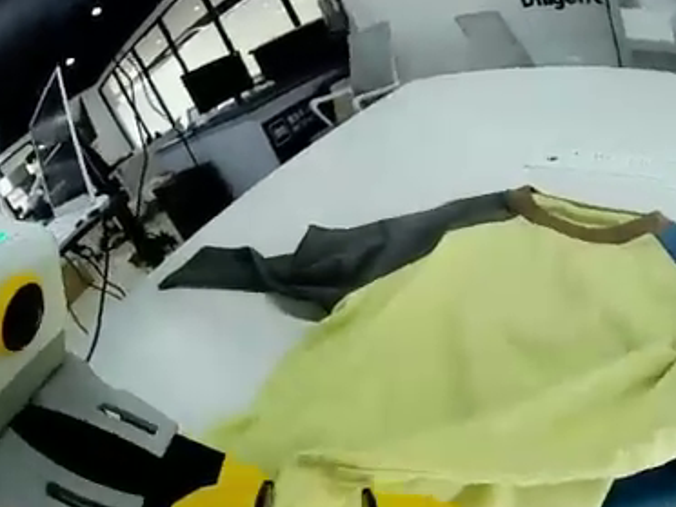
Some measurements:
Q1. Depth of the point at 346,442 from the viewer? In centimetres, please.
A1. ~19.1 centimetres

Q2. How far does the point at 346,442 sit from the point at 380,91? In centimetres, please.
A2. ~189.5 centimetres

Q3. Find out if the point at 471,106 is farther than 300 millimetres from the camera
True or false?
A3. true

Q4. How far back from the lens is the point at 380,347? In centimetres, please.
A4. ~24.3 centimetres

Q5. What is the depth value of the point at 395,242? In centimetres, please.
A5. ~33.4 centimetres

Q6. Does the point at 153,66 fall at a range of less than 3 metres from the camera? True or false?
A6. false

